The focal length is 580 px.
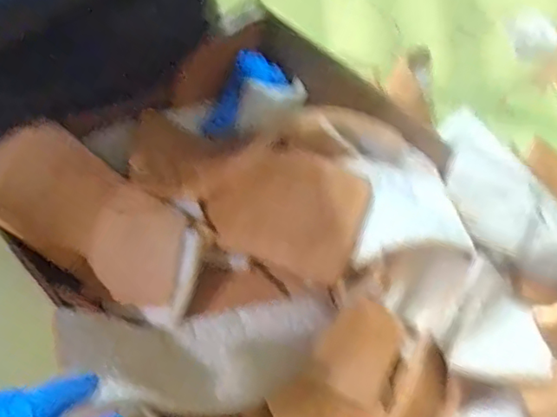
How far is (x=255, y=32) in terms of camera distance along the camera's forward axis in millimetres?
739

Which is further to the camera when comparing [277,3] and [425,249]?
[277,3]

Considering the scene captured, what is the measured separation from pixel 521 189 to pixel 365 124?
0.183 metres

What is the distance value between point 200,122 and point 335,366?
0.348 metres

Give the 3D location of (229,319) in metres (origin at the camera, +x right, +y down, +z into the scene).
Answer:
(-0.052, 0.117, 0.605)

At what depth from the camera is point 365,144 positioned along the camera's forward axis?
65.1cm

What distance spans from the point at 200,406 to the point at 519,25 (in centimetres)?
94.8

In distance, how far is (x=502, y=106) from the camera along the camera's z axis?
3.269 feet

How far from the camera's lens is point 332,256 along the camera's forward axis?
58.5 centimetres

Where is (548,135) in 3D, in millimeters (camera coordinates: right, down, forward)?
(454, -123, 958)

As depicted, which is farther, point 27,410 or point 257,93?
point 257,93

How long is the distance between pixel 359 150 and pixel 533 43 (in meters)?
0.635

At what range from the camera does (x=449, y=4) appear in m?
1.130

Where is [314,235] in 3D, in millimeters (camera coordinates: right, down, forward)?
(37, 28, 590)

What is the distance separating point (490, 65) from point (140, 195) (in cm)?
72.4

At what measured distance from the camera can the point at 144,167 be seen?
0.665 meters

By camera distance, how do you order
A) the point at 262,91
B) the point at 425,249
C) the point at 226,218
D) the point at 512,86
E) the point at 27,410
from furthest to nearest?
the point at 512,86
the point at 262,91
the point at 226,218
the point at 425,249
the point at 27,410

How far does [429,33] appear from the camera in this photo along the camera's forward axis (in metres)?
1.091

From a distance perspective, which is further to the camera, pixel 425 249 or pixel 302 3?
pixel 302 3

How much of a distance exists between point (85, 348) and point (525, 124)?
2.607 feet

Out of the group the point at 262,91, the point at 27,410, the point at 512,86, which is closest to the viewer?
the point at 27,410

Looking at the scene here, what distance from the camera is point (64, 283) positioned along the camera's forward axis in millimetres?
600

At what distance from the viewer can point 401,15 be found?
111.2 centimetres
